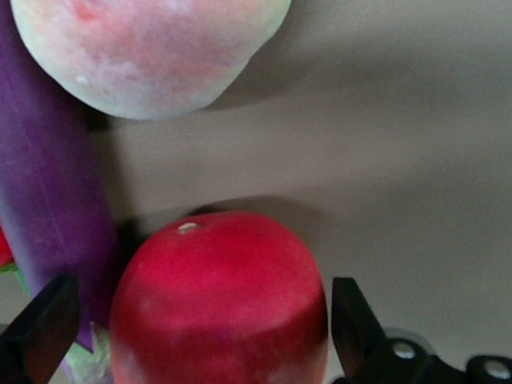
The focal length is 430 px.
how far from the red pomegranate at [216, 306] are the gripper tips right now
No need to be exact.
0.04 m
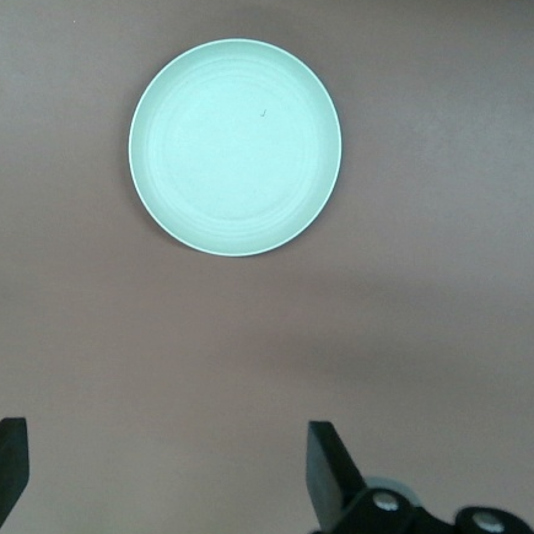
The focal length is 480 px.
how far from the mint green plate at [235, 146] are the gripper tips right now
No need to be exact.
0.40 m
